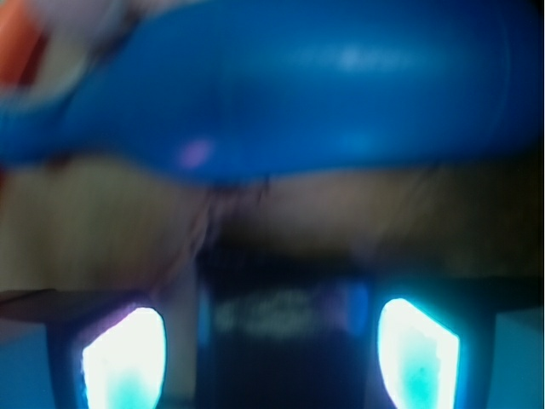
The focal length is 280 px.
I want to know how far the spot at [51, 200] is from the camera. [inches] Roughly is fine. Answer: 3 inches.
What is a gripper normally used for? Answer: It is used for grasping and holding objects.
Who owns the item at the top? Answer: I can't tell who owns it from the photo.
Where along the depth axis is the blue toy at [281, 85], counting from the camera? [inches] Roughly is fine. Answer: 2 inches.
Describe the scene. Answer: A smooth blue object shaped like a bottle or bowling pin lies across the top of a dim, blurry view. Dark gripper parts with bright cyan-white glowing patches are at the bottom, and a bit of something orange shows in the top left corner.
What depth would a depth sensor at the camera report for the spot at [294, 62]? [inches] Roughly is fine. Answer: 2 inches.
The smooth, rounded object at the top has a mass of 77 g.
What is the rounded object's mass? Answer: 77 g
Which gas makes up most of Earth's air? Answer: Nitrogen
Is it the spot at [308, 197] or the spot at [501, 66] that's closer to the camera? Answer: The spot at [501, 66].
